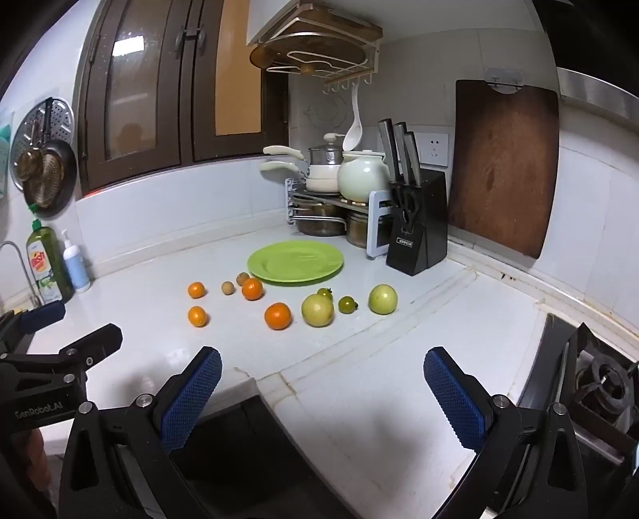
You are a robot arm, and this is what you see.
distance the surface at (x=231, y=266) to the surface at (x=321, y=71)	61.4 centimeters
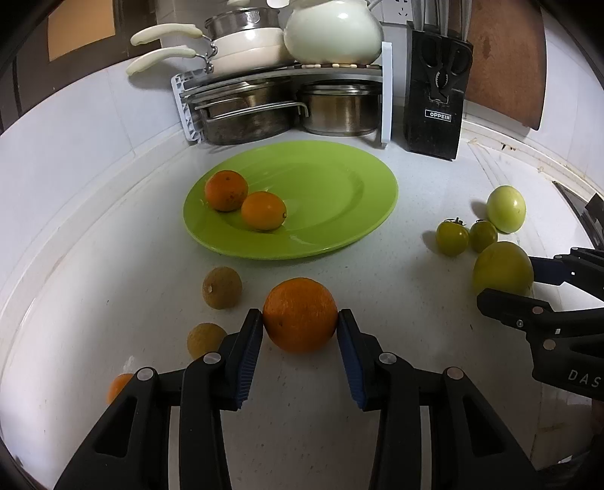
distance the surface at (x=427, y=262) to the surface at (x=305, y=171)	17.5 centimeters
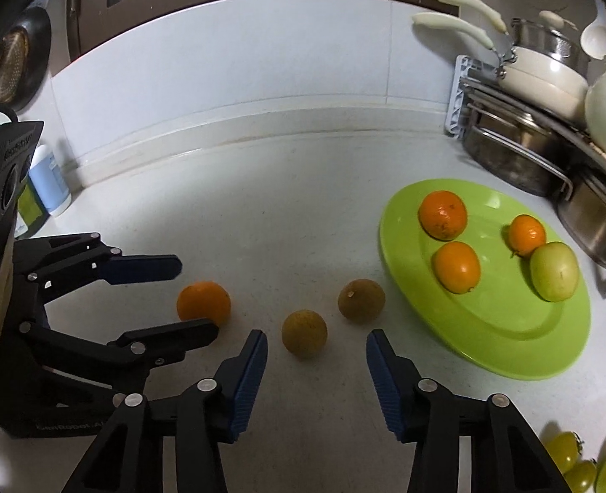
distance the surface at (x=110, y=383) to the surface at (x=527, y=278)	29.1 centimeters
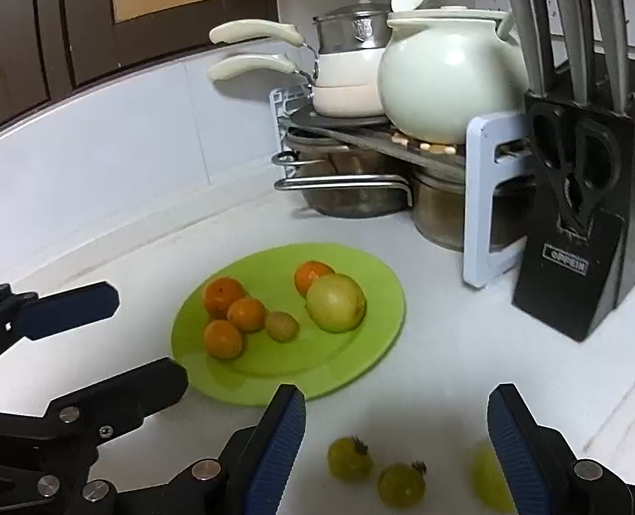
distance the surface at (x=191, y=208) to the surface at (x=502, y=357)	49.5 centimeters
